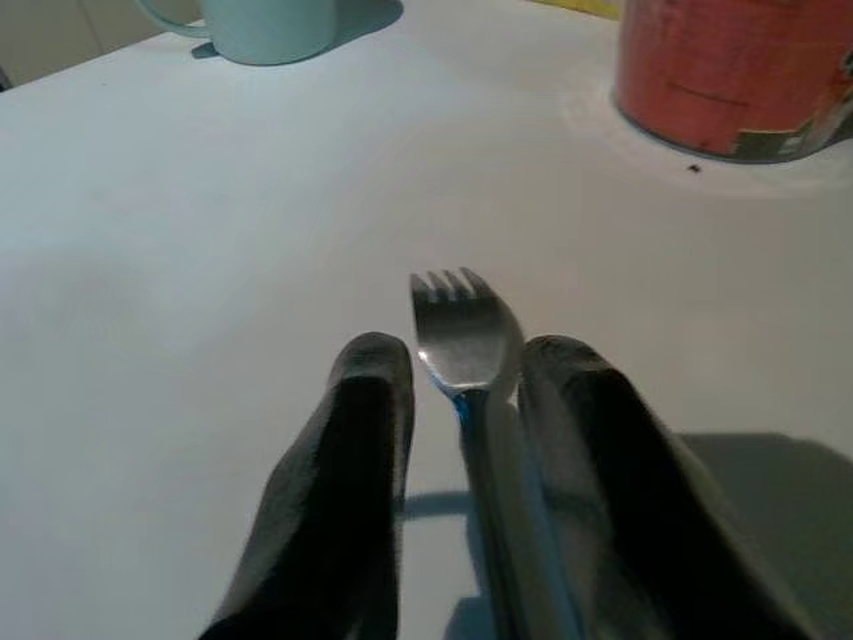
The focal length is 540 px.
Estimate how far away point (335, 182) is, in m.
0.224
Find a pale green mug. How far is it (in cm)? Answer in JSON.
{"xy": [253, 32], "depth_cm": 27.9}
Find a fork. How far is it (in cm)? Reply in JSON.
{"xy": [463, 327], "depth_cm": 16.2}
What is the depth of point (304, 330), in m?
0.171
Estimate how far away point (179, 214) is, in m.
0.214
